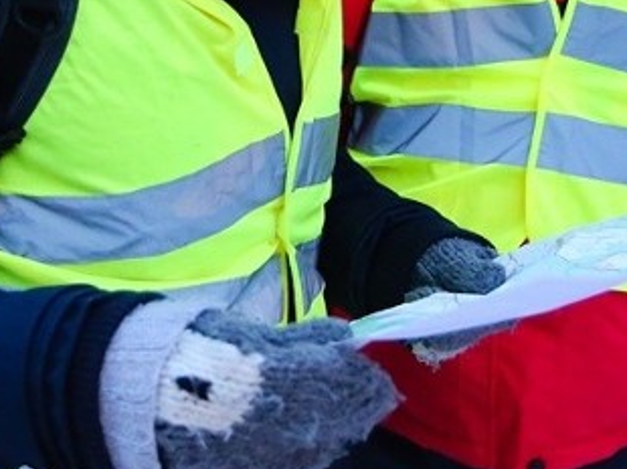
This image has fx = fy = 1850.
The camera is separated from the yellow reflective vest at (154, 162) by 1.4 m.
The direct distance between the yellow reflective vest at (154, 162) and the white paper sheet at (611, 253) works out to 0.4 m.
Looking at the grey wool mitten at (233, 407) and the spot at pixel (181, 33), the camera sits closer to the grey wool mitten at (233, 407).
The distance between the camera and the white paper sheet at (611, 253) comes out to 1.4 m.
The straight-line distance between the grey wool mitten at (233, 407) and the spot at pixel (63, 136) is 0.3 m.
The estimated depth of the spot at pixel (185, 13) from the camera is 1.4 m.
